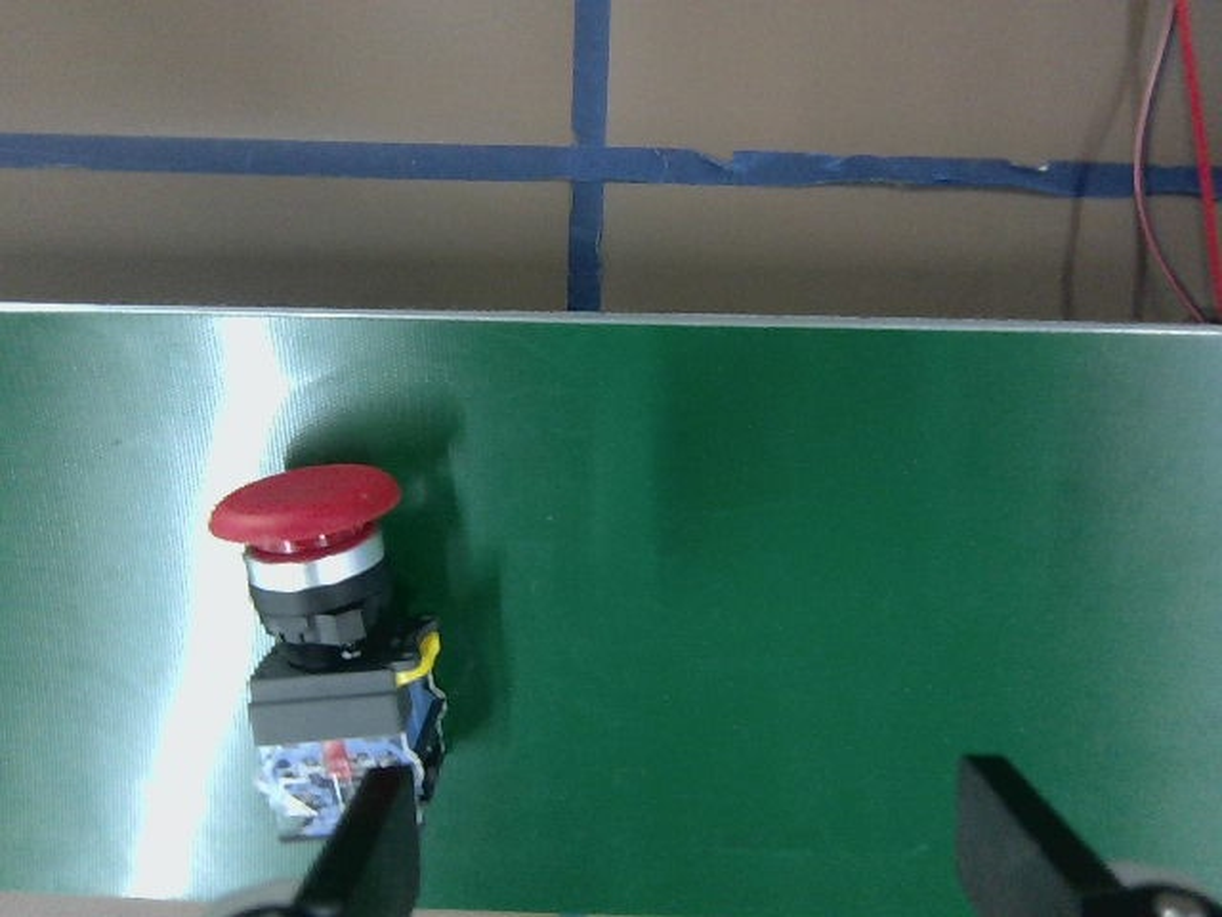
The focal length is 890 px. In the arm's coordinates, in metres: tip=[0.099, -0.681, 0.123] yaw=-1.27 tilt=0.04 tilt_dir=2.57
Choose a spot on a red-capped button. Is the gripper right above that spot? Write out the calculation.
Red-capped button: at (316, 511)
Going straight down, the gripper lands at: (671, 665)
Error right in the picture ≈ -0.073 m
Error up in the picture ≈ 0.045 m
Picture right, in the arm's axes = (cos(yaw), sin(yaw)) = (cos(-1.27), sin(-1.27)) = (0.296, -0.955)
Picture up, in the arm's axes = (-sin(yaw), cos(yaw)) = (0.955, 0.296)
Move = error right × picture right + error up × picture up = -0.073 × (0.296, -0.955) + 0.045 × (0.955, 0.296) = (0.021, 0.083) m
New position = tip + move = (0.099, -0.681) + (0.021, 0.083) = (0.120, -0.598) m
Length of the move = √(0.021² + 0.083²) = 0.086 m
Lined up (within 0.02 m)? 0.086 ≥ 0.02, so no
